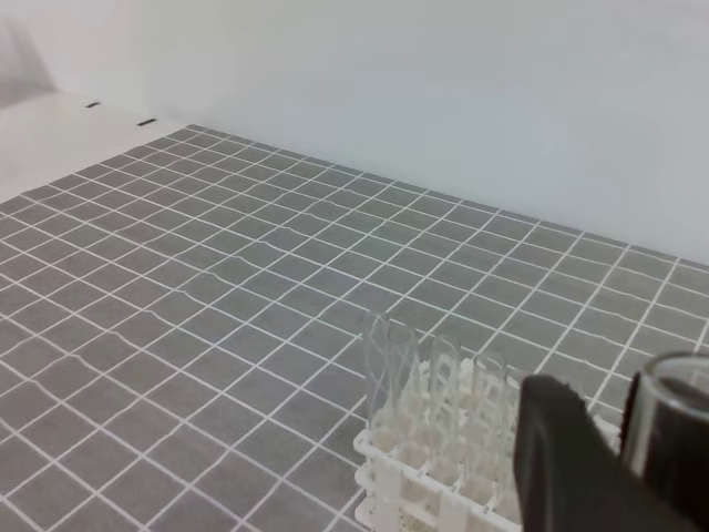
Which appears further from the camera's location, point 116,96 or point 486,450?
point 116,96

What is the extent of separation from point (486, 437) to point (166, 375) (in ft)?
0.864

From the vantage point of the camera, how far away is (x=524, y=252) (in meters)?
0.680

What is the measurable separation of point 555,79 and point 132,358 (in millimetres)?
470

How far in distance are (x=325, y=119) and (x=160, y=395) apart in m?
0.462

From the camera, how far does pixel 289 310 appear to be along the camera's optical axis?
23.63 inches

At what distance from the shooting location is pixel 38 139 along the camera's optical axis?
96.5cm

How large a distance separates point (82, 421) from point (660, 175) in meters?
0.553

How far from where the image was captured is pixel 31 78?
1189mm

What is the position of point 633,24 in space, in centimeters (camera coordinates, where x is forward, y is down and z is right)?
(59.5, -22.8, 25.5)

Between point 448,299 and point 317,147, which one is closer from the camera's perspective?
point 448,299

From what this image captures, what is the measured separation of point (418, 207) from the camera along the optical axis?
0.765 metres

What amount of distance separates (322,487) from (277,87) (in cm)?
58.5

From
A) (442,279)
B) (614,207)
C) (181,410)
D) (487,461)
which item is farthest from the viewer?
(614,207)

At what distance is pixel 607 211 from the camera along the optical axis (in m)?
0.693

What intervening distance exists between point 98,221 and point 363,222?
29.4cm

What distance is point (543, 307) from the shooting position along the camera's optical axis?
599 mm

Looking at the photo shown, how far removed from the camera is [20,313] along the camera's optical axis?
23.81 inches

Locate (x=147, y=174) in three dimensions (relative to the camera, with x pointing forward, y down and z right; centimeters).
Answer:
(85.4, -13.9, -24.6)

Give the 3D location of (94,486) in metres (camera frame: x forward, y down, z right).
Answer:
(0.440, 0.130, -0.160)

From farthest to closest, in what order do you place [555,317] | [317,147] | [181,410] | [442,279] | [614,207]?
1. [317,147]
2. [614,207]
3. [442,279]
4. [555,317]
5. [181,410]

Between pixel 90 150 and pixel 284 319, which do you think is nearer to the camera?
pixel 284 319

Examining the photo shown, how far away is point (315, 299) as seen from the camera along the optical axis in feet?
2.017
